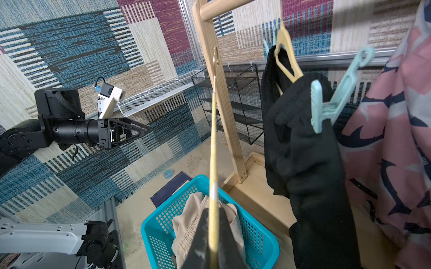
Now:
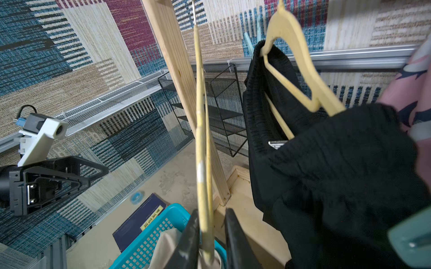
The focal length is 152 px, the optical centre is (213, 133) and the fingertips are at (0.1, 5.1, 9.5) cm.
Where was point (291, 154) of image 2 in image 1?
[280, 105]
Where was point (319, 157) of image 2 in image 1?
[293, 103]
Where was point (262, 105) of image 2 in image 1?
[273, 90]
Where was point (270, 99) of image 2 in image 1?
[280, 88]
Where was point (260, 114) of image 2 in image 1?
[271, 96]
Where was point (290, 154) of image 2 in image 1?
[280, 105]
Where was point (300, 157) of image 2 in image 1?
[284, 106]
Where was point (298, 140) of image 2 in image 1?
[283, 97]
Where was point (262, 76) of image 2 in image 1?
[275, 71]
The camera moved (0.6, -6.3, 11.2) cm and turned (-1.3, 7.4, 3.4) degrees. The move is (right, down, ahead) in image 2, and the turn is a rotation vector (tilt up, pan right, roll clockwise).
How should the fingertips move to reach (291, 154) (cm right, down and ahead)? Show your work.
Match in image 1: (280, 105)
Lens distortion: small, but non-square pixels can throw off triangulation
Depth: about 11.0 cm
Right of the camera = (x - centre x) * depth / focal length = (291 - 213) * 11.0 / 152 = 5.6 cm
Down from the camera = (y - centre y) * depth / focal length = (154 - 133) * 11.0 / 152 = 1.5 cm
From the fingertips = (right, down, depth) - fingertips = (5.6, 1.5, 11.0) - (0.1, 5.1, 9.5) = (5.5, -3.6, 1.5) cm
If I closed now, would that point be between the fingertips? no
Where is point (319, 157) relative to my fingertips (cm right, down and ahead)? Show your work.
Match in image 1: (293, 103)
Lens distortion: small, but non-square pixels can throw off triangulation
Depth: about 9.1 cm
Right of the camera = (x - centre x) * depth / focal length = (319 - 213) * 9.1 / 152 = 6.3 cm
Down from the camera = (y - centre y) * depth / focal length = (157 - 133) * 9.1 / 152 = 1.4 cm
From the fingertips = (right, down, depth) - fingertips = (6.3, 1.4, 9.1) - (0.1, 5.1, 9.5) = (6.2, -3.7, -0.4) cm
If I closed now, would that point be between the fingertips? no
